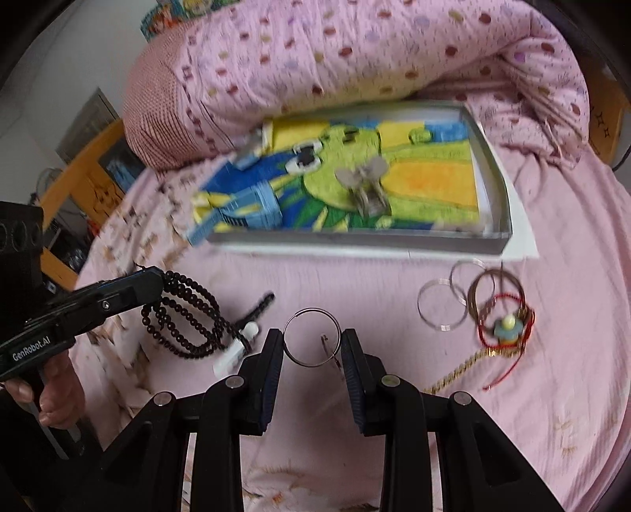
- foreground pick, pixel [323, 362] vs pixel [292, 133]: pixel [323, 362]
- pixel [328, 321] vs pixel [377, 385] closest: pixel [377, 385]
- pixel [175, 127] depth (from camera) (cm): 34.1
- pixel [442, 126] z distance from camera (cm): 26.3
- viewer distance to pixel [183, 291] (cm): 14.9
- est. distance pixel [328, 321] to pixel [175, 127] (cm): 44.0
